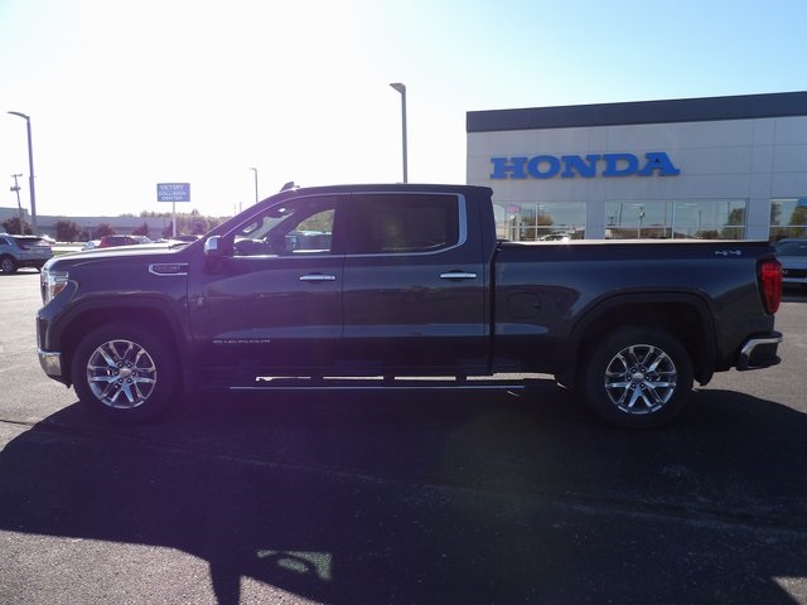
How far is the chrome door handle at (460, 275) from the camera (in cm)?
416.3
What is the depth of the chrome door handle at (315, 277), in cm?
419.2
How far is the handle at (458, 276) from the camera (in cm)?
416.3
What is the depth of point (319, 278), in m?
4.170
